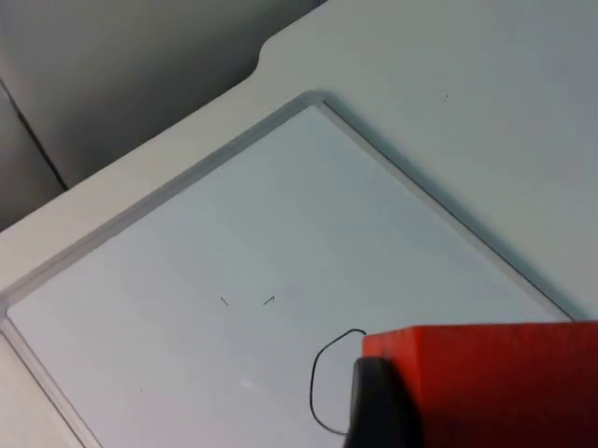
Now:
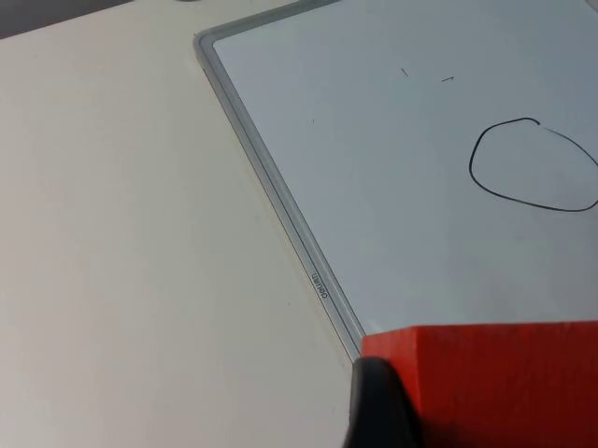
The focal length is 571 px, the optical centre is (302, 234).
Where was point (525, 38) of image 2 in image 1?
[335, 228]
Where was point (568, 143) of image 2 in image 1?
hidden
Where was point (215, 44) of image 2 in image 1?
[8, 311]
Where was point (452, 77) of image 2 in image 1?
[274, 296]
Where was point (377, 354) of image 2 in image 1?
on the gripper
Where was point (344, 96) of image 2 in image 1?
[168, 350]
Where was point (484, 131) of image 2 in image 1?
[318, 354]
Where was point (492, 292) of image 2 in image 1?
out of view
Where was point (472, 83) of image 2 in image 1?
[294, 299]
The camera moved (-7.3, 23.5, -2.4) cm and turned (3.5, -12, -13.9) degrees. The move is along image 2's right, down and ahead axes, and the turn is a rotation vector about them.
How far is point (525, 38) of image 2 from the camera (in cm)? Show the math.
Same point in image 1: (335, 228)
Lens distortion: small
Without the rotation = (335, 228) rotated by (-3.5, 12, 13.9) degrees = (453, 286)
Shift in y = 286 - 38 = 248 px
Pixels from centre = 286 - 234 = 52 px
Depth = (focal length * move down - pixels from centre * move ahead) / shift = (571 * 23.5 - 52 * (-2.4)) / 248 = (13418.5 - (-124.8)) / 248 = 13543.3 / 248 = 54.6 cm
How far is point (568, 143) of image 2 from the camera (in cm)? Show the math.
Same point in image 1: hidden, so can't triangulate
Estimated depth: about 48.7 cm
